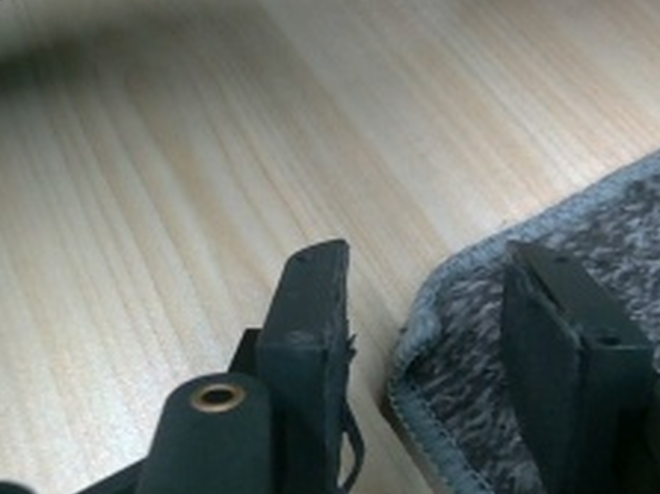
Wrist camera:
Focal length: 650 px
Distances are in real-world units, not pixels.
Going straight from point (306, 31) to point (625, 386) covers 12.0 cm.
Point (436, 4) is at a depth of 16.1 cm.
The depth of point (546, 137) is 14.0 cm.
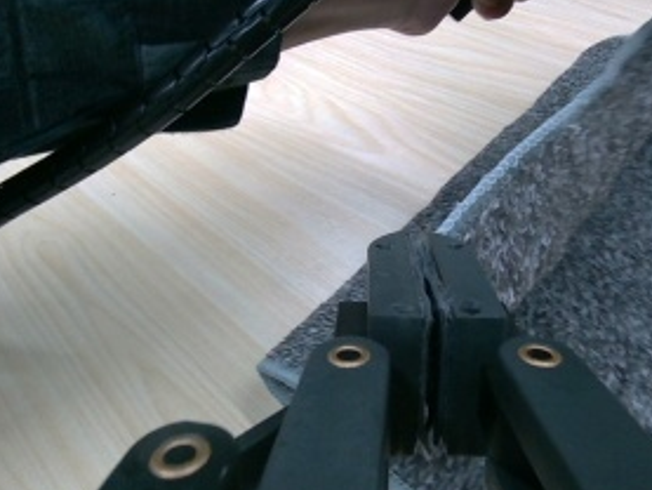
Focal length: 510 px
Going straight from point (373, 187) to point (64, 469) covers 18.6 cm.
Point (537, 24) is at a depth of 38.4 cm.
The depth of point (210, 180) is 29.9 cm.
